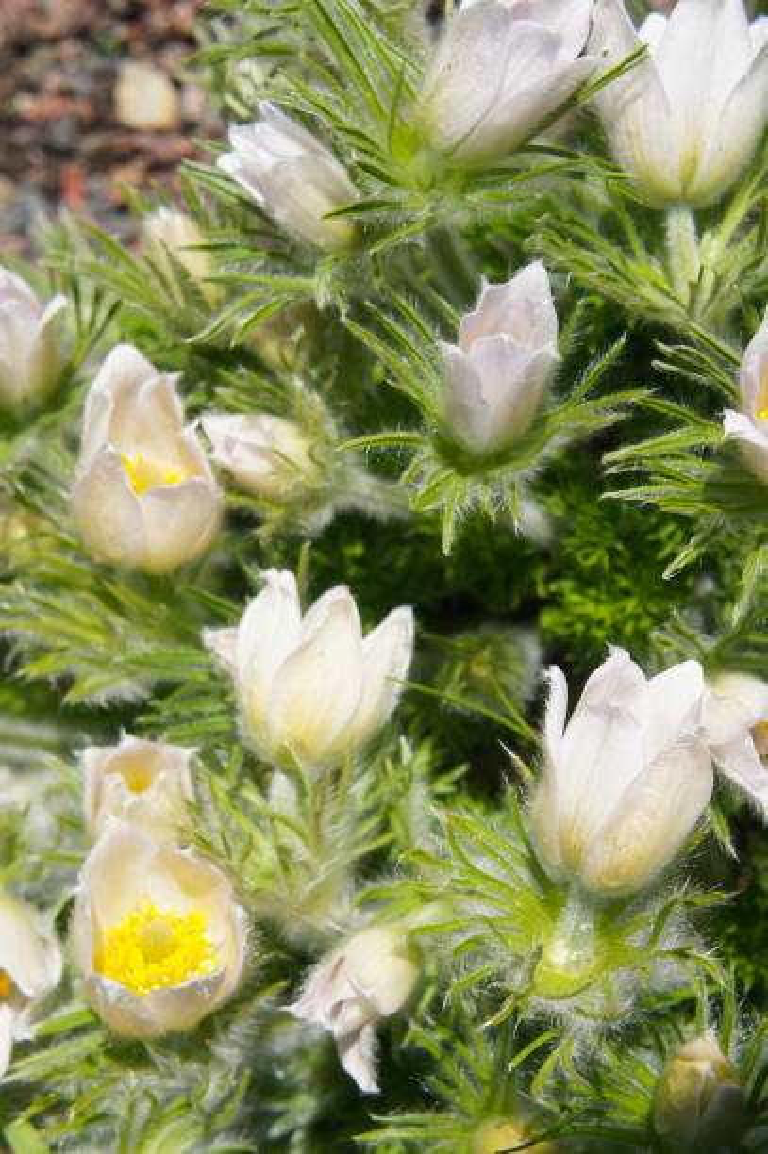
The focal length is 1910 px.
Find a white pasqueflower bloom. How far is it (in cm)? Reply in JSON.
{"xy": [621, 774], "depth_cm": 33.7}
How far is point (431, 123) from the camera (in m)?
0.371
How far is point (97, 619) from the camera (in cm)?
42.7
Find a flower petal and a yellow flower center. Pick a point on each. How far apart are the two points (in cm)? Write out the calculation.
Flower petal: pixel (265, 647), depth ≈ 37.2 cm
Yellow flower center: pixel (157, 949), depth ≈ 37.5 cm
Offset in the image plane ≈ 6.3 cm
Depth offset = 37.5 − 37.2 = 0.3 cm
Straight-line distance = √(offset in the image plane² + depth offset²) = √(6.3² + 0.3²) = 6.3 cm
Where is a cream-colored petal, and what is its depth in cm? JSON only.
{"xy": [319, 679], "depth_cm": 36.5}
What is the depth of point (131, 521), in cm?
40.0
